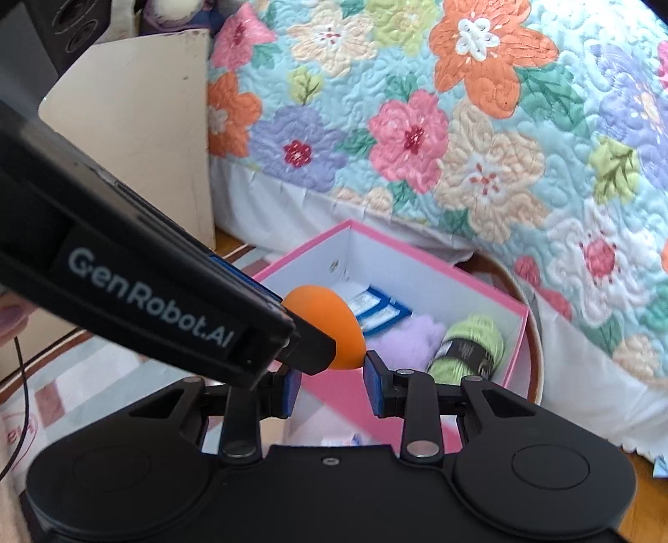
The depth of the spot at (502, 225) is 33.0 centimeters.
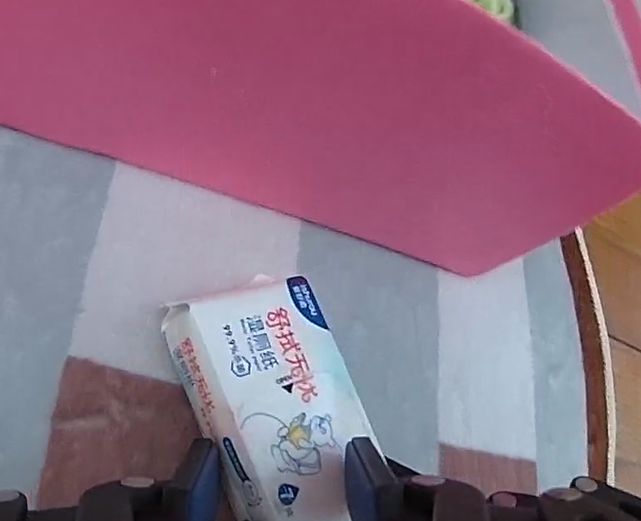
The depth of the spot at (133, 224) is 19.0 centimeters.
